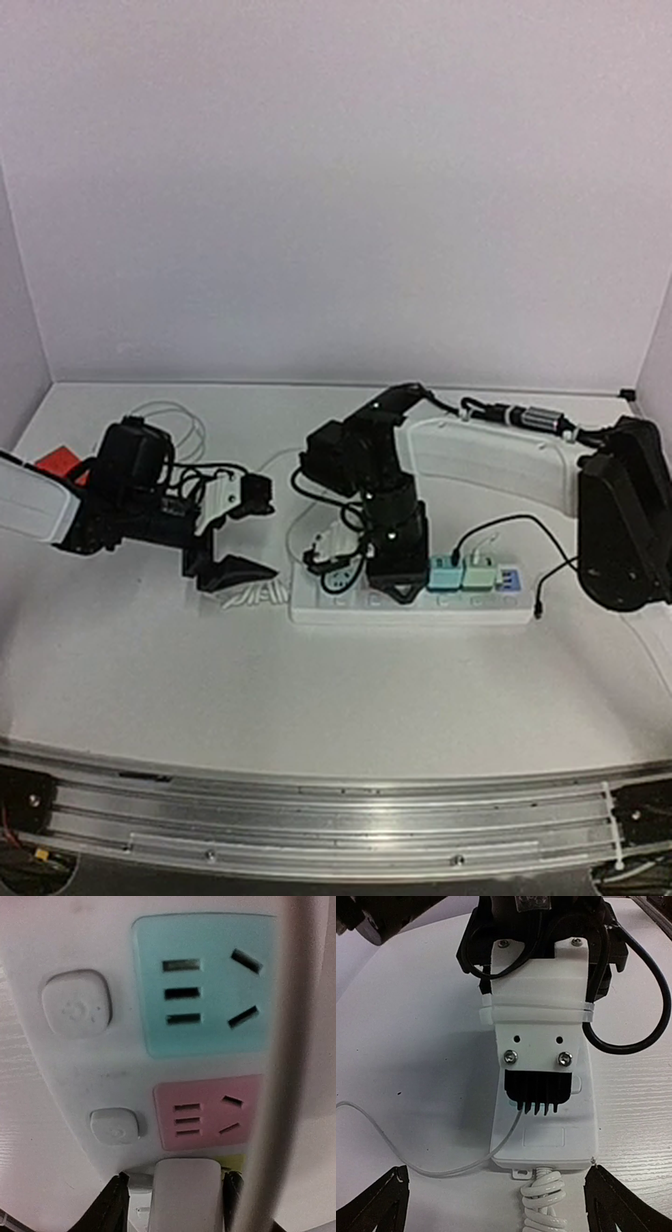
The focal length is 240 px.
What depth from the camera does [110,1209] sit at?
6.9 centimetres

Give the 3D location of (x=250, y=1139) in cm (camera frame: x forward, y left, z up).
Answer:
(8.1, -3.0, -2.7)

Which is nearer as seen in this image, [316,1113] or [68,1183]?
[316,1113]

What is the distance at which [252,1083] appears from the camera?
6.5 cm

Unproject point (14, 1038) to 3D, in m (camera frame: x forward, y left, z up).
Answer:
(0.087, 0.064, 0.011)

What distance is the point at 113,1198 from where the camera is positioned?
74 millimetres

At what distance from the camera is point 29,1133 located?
0.12 m

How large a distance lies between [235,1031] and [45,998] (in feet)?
0.15

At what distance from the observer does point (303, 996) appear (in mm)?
82

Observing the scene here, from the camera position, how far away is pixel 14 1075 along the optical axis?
0.321 feet

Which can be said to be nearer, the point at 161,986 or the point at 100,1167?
the point at 161,986

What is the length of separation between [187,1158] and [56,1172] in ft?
0.39

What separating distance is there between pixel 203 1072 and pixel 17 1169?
174 mm

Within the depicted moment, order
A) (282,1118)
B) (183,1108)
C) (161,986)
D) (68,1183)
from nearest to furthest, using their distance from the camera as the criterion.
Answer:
(161,986)
(183,1108)
(282,1118)
(68,1183)

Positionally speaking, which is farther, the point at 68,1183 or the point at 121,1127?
the point at 68,1183

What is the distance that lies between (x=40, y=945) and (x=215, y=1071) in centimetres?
5.2

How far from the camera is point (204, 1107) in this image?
7.0 centimetres

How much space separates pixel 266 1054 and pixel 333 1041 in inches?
2.50

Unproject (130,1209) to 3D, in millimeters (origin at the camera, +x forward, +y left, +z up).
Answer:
(117, 22, -82)

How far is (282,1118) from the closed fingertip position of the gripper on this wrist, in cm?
7.4

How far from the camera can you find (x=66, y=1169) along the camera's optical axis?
0.15 m

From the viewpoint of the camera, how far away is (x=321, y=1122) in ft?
0.43

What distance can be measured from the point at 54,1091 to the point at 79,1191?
147 mm

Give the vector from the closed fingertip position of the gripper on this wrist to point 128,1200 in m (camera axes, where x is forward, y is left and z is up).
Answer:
(0.002, 0.020, -0.009)

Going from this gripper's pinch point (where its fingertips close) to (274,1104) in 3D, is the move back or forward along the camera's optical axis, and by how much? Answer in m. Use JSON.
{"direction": "forward", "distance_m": 0.024}

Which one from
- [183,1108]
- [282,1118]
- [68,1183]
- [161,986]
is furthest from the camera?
[68,1183]

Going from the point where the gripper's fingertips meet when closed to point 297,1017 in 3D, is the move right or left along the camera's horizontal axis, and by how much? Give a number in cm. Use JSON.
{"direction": "right", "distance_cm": 5.1}
